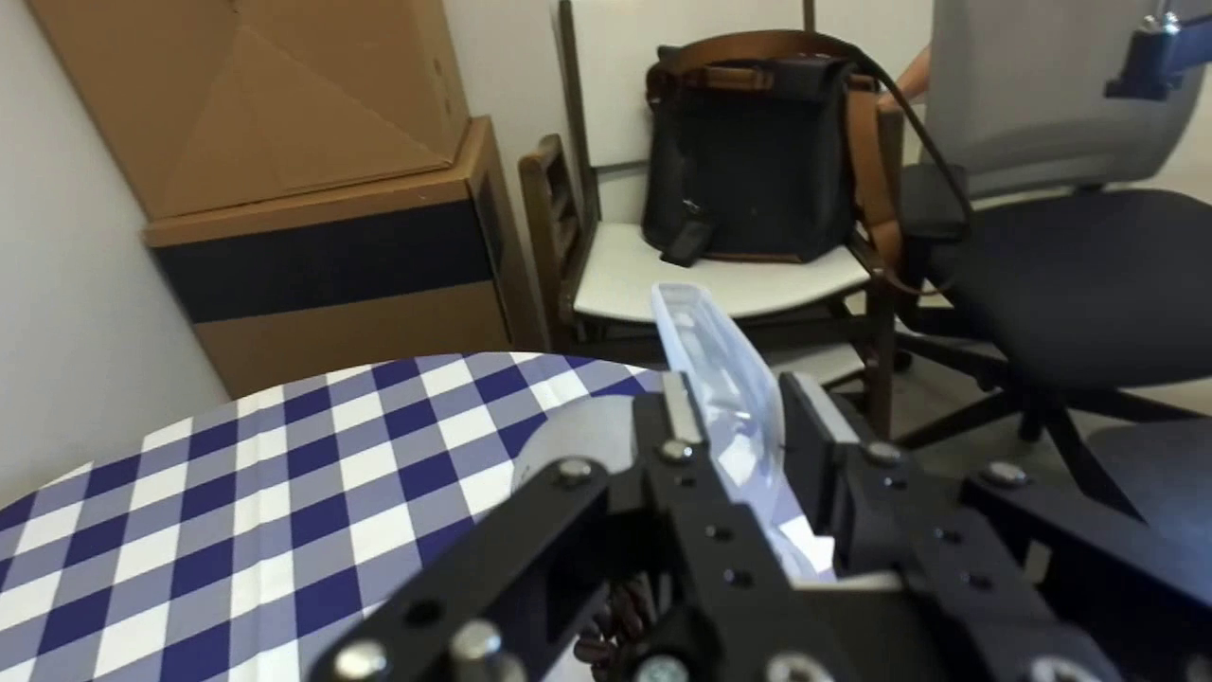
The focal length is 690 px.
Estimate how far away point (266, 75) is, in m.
1.01
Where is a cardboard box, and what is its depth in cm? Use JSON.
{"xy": [258, 98], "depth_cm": 103.0}
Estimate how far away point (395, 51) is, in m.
1.02
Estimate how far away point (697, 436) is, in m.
0.14
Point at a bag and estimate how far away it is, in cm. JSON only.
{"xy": [768, 176], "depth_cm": 114.7}
